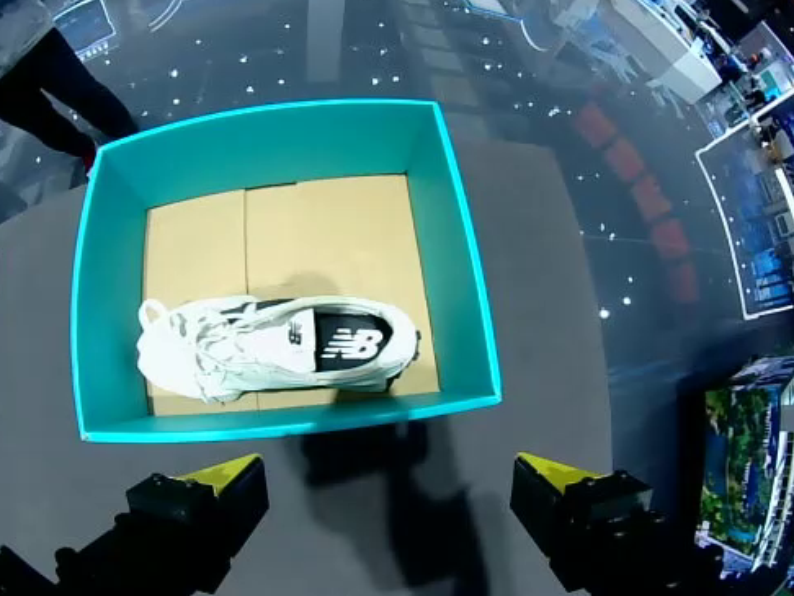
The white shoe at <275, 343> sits 28 cm from the camera.
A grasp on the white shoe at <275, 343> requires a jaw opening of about 8 cm.
